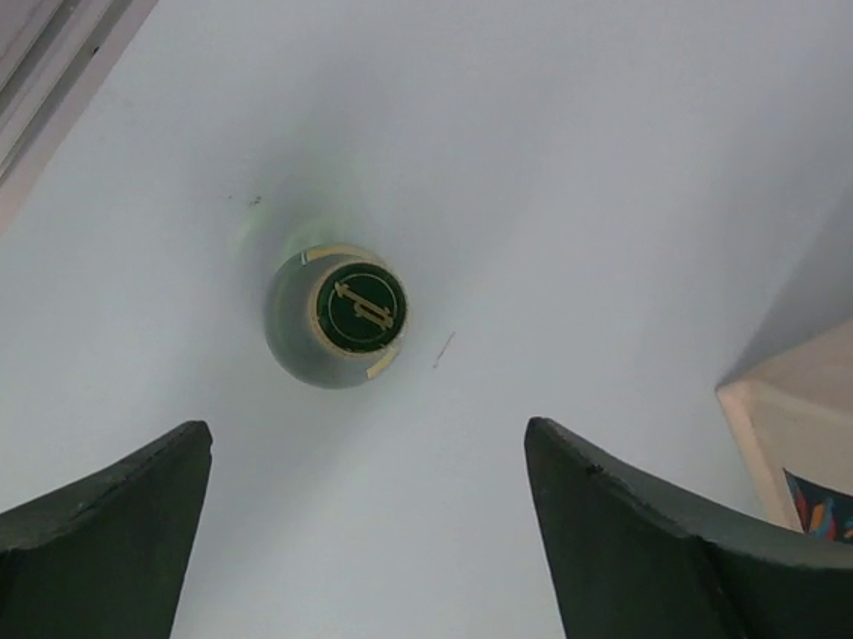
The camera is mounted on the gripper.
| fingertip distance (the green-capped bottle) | 34 mm |
